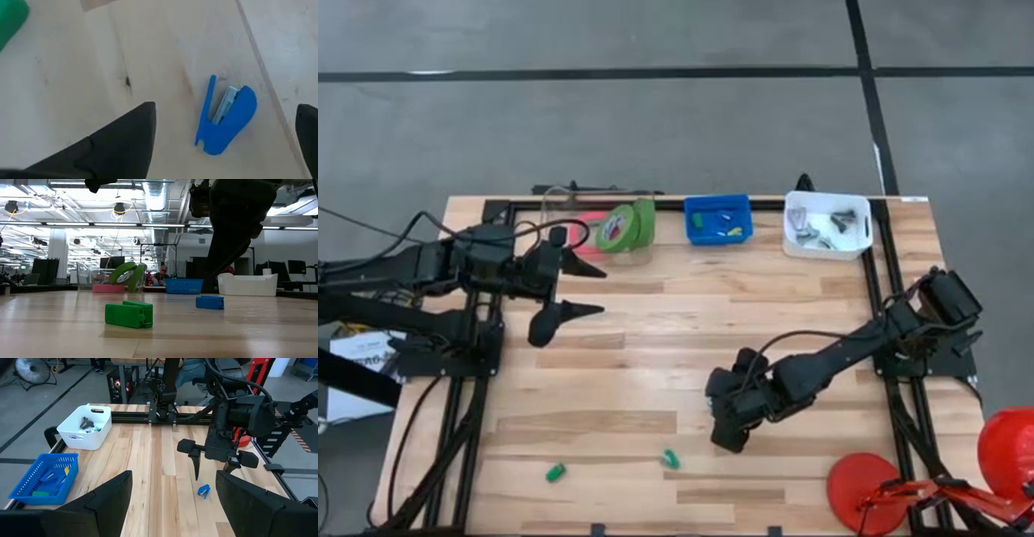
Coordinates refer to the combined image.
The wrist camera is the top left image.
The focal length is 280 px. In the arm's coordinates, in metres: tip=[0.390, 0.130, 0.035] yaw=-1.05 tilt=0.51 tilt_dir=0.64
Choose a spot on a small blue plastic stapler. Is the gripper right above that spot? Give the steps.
Small blue plastic stapler: at (222, 115)
Going straight down, the gripper lands at: (225, 113)
Offset right in the image ≈ -0.002 m
Offset up in the image ≈ -0.001 m
Image right, in the arm's axes = (cos(yaw), sin(yaw)) = (cos(-1.05), sin(-1.05)) = (0.498, -0.867)
Image up, in the arm's axes = (-sin(yaw), cos(yaw)) = (0.867, 0.498)
Move = offset right · image right + offset up · image up = -0.002 · (0.498, -0.867) + (-0.001) · (0.867, 0.498) = (-0.002, 0.001) m
New position = tip + move = (0.390, 0.130) + (-0.002, 0.001) = (0.388, 0.131) m
Distance to move = √((-0.002)² + 0.001²) = 0.002 m
Lined up (within 0.02 m)? 0.002 < 0.02, so yes
